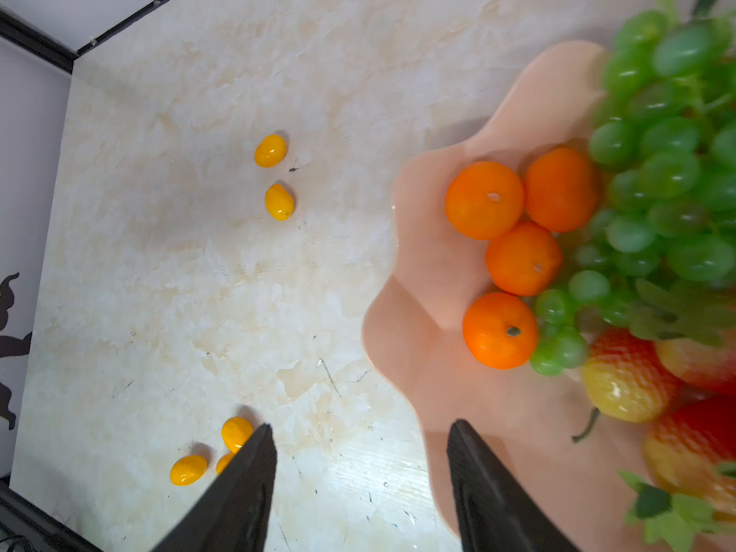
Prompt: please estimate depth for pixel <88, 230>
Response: About 48.7 centimetres.

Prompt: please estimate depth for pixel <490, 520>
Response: About 6.7 centimetres.

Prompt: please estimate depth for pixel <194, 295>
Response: About 36.2 centimetres.

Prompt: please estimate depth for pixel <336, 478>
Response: About 26.3 centimetres.

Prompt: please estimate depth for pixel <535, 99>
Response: About 17.4 centimetres.

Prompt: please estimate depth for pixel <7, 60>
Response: About 51.9 centimetres.

